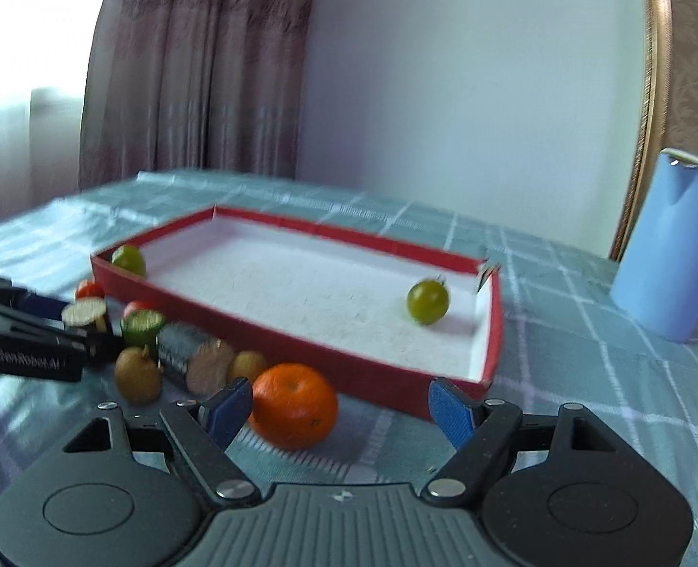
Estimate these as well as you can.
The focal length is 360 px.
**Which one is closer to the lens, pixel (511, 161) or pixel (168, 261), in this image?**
Pixel (168, 261).

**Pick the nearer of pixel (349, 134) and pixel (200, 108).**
Pixel (200, 108).

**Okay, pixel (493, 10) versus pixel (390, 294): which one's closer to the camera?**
Pixel (390, 294).

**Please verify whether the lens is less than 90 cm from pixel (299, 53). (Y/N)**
N.

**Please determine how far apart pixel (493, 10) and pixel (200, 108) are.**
98.9 cm.

